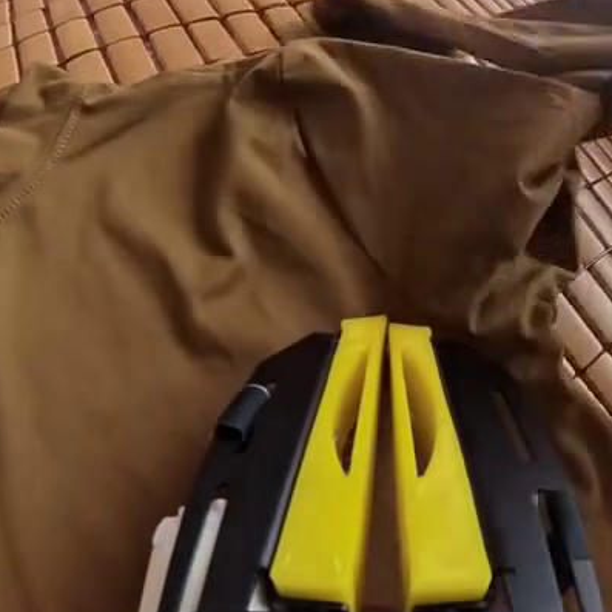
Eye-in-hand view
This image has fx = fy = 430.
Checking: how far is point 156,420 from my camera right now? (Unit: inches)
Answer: Roughly 6.2 in
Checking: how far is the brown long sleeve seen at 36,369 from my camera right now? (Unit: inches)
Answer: Roughly 6.2 in
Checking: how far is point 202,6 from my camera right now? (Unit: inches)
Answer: Roughly 9.9 in
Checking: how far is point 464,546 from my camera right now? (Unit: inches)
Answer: Roughly 2.4 in
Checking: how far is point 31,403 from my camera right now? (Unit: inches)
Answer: Roughly 6.0 in
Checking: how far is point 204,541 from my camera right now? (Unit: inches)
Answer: Roughly 2.7 in
